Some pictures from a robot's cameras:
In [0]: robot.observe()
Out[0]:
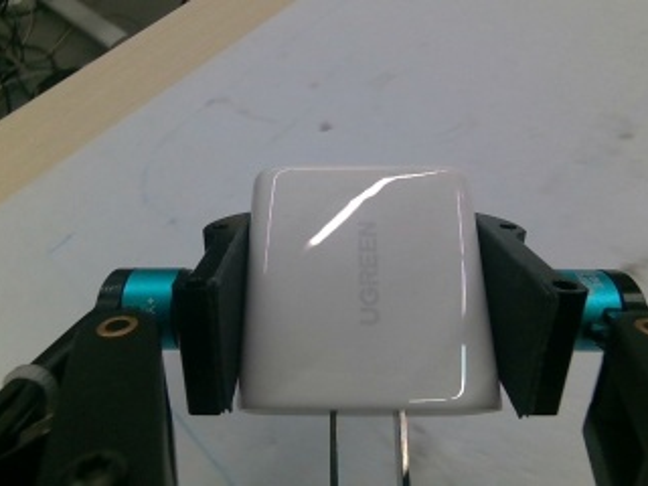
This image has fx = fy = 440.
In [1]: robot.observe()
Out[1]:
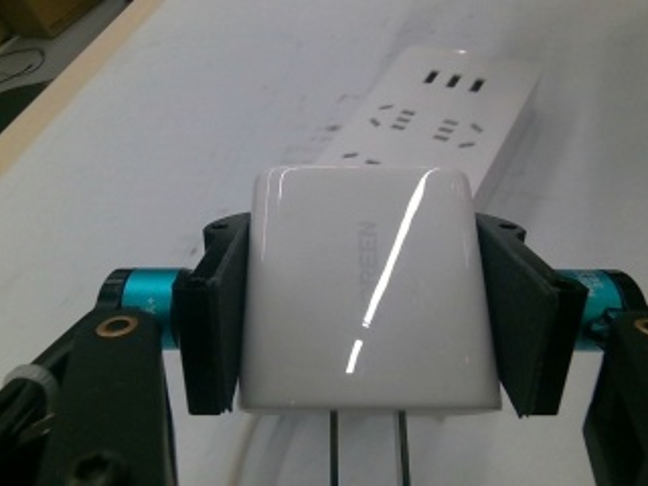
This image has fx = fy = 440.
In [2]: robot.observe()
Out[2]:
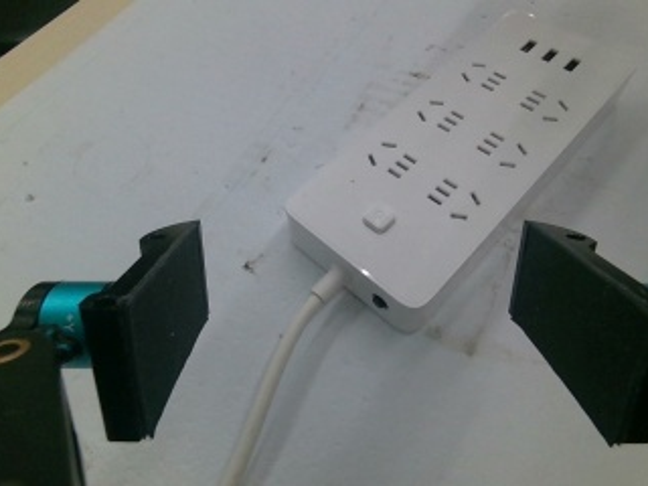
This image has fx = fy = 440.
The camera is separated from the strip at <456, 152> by 230 mm.
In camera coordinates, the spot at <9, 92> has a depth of 351 mm.
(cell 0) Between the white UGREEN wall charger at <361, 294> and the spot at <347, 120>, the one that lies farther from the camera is the spot at <347, 120>.
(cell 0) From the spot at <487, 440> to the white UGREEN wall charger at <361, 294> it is 110 mm.
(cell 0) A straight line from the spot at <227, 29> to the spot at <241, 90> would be 70 mm long.
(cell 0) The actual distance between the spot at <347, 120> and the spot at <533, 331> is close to 192 mm.
